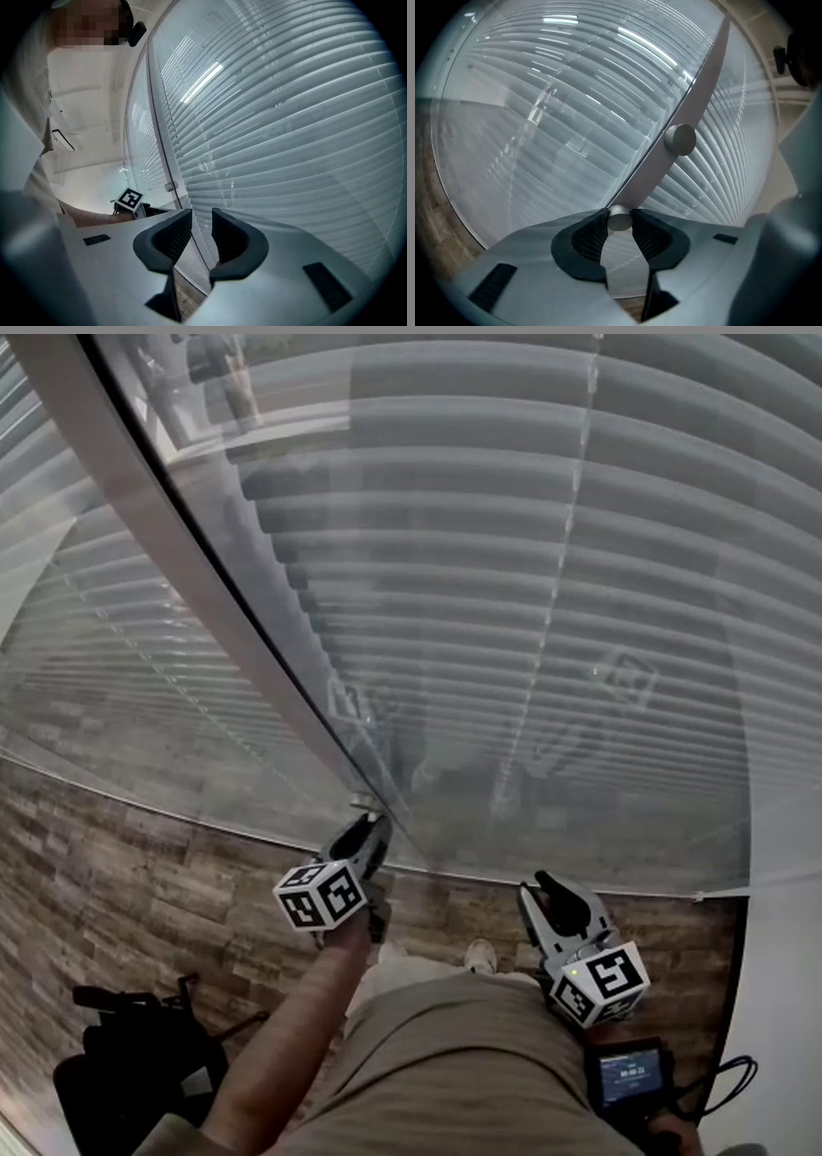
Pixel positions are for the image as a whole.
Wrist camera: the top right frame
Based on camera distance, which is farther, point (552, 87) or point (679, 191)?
point (679, 191)

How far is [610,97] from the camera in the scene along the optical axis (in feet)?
0.313

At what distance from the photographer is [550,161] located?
0.104 meters

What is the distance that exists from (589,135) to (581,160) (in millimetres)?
31

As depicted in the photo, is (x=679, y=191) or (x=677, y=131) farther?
(x=679, y=191)

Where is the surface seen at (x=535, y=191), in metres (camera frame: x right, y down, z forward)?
(-0.121, 0.043, 0.110)

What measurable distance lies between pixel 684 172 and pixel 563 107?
18.8 cm

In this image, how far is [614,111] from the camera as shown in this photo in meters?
0.100

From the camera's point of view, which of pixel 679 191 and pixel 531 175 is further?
pixel 679 191

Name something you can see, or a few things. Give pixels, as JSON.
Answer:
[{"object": "post", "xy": [695, 102]}]

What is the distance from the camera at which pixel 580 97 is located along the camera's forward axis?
0.091 meters

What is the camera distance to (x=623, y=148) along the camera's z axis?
0.112 meters

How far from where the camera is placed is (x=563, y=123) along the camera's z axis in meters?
0.096

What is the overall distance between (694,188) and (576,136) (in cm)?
20.8

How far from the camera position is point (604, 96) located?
0.310ft

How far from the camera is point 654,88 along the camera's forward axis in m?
0.098

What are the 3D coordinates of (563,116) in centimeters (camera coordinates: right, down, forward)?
(-6.3, -5.2, 9.4)

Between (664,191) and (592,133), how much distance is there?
0.128m
